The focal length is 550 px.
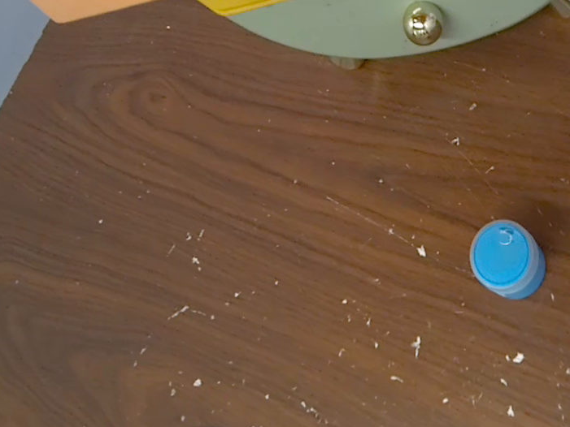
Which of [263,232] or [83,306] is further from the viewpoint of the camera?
[83,306]

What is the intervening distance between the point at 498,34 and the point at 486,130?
0.213 ft

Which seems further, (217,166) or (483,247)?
(217,166)

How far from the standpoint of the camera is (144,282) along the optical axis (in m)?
0.442

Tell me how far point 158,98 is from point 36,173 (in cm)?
12.8

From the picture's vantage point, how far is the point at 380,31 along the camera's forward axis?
0.312m

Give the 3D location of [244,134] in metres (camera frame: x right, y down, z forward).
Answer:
(-0.026, -0.057, 0.430)

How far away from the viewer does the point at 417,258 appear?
1.063 ft

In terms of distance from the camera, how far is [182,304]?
416 millimetres

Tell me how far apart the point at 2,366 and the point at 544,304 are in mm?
403

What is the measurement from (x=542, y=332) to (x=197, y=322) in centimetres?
22.9

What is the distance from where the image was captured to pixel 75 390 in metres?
0.447

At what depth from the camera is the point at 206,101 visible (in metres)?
0.463

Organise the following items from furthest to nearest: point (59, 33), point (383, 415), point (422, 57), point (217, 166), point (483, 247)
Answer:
point (59, 33) > point (217, 166) > point (422, 57) > point (383, 415) > point (483, 247)

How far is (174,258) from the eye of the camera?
1.418ft

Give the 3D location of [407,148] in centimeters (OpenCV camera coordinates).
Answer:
(8.0, -3.9, 34.7)

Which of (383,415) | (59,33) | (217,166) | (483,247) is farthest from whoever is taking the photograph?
(59,33)

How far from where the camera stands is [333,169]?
376 millimetres

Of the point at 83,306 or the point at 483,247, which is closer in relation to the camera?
the point at 483,247

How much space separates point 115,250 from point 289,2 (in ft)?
0.819

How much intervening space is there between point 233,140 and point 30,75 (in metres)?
0.270

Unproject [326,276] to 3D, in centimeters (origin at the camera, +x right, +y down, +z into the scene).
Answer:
(2.9, 3.6, 35.6)

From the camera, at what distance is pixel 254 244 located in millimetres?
396
